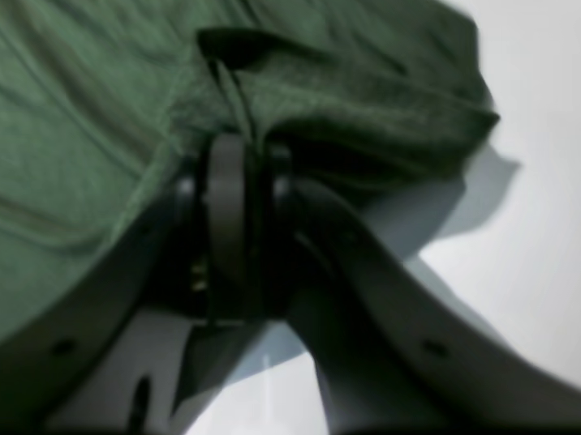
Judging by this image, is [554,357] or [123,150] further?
[123,150]

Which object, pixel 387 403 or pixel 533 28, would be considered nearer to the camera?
pixel 387 403

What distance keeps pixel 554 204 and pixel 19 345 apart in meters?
0.17

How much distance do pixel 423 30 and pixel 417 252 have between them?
0.10 meters

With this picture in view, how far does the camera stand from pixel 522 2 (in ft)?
0.57

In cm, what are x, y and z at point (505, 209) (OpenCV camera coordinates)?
(7.8, -0.3, 16.5)

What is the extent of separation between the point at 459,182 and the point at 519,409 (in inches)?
4.91

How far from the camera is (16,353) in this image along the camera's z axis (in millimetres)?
56

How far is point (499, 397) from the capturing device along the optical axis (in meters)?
0.05

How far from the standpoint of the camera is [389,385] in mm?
61

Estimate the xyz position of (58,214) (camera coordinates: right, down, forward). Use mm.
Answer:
(-127, -2, 237)

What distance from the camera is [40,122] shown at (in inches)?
10.38

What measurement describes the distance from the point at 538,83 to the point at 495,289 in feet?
0.26

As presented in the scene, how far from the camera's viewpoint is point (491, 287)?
163 millimetres

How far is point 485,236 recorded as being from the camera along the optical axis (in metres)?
0.17

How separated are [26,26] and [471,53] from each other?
0.923 feet

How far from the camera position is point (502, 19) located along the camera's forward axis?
17.7cm

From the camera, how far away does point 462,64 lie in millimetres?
180

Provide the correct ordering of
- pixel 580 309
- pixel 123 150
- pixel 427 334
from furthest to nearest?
pixel 123 150
pixel 580 309
pixel 427 334

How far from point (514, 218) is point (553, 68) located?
0.06 metres

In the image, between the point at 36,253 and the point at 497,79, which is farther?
the point at 36,253

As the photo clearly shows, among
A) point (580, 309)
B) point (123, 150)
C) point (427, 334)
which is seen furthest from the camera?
point (123, 150)

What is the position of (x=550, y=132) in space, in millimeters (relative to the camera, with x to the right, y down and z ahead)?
(94, -31, 164)
